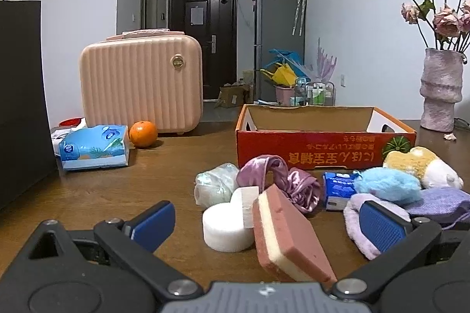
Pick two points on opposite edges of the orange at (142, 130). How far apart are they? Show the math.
True size ≈ 6.0 cm
Opposite edges: (142, 120), (144, 148)
Size in pixels = √((144 − 142)² + (148 − 120)²) = 28 px
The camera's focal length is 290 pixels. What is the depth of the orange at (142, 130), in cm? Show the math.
Distance from the camera = focal length × true size ÷ size in pixels = 290 × 6.0 ÷ 28 = 62.1 cm
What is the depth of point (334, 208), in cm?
37.3
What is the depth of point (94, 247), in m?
0.080
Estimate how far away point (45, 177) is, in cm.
42.2
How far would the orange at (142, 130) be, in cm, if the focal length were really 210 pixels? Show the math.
Distance from the camera = focal length × true size ÷ size in pixels = 210 × 6.0 ÷ 28 = 45.0 cm
